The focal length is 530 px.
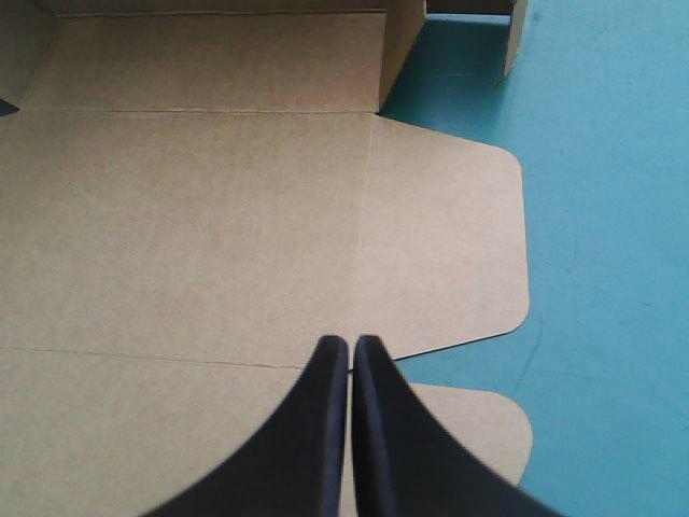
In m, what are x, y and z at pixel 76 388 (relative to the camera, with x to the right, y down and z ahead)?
(-0.149, 0.087, 0.302)

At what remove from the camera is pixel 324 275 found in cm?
32.0

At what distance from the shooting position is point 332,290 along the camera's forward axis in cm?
31.5

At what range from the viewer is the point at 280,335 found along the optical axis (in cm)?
30.5

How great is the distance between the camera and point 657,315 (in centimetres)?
29.2

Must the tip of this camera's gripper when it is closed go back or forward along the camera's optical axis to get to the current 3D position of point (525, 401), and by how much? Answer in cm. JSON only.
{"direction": "forward", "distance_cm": 15.6}

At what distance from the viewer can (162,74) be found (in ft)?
1.330

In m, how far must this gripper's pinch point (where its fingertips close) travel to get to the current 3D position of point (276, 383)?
0.182

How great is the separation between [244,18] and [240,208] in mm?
174

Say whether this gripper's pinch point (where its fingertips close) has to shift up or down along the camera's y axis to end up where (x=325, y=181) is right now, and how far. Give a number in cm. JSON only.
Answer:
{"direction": "up", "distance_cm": 6.6}

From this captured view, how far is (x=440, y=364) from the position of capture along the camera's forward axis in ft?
0.952

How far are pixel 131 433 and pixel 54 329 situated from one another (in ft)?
0.274

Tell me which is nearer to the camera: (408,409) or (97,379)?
(408,409)

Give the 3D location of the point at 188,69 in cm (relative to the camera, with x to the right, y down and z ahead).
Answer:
(-11.6, -12.4, 40.6)

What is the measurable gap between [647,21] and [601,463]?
30.8cm

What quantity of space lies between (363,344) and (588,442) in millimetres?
209

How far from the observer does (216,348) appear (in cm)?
30.5

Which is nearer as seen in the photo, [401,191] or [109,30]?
[401,191]

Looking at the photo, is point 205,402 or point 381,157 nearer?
point 205,402

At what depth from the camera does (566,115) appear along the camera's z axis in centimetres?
35.6

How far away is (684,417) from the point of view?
268 mm

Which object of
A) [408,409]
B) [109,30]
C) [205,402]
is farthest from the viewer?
[109,30]

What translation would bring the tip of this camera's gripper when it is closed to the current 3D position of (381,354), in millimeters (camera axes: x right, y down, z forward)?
(7, -8, -15)

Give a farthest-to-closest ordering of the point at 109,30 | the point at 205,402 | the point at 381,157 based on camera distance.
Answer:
1. the point at 109,30
2. the point at 381,157
3. the point at 205,402

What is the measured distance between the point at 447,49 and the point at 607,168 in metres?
0.142

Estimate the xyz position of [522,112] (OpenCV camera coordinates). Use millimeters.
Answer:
(121, -82, 360)

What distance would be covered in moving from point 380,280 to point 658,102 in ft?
0.726
